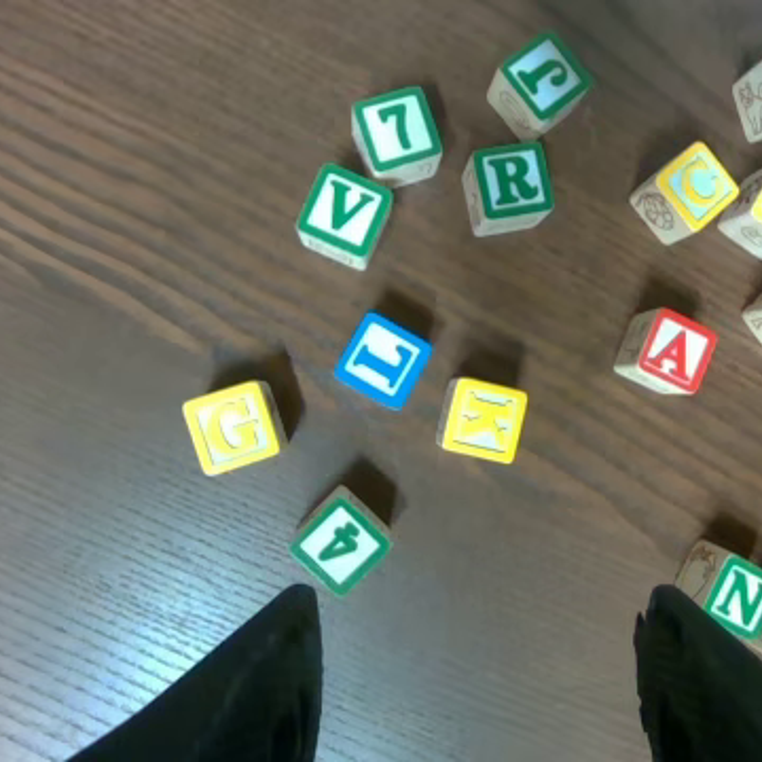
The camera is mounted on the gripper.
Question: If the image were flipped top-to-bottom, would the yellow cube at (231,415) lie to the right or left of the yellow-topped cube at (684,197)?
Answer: Left

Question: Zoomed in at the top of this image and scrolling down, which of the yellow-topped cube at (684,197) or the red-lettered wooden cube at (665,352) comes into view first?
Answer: The yellow-topped cube

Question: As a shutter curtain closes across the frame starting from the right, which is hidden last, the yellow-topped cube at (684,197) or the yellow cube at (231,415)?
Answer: The yellow cube

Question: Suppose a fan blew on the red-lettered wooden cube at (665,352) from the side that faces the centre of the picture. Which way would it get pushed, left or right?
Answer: Right

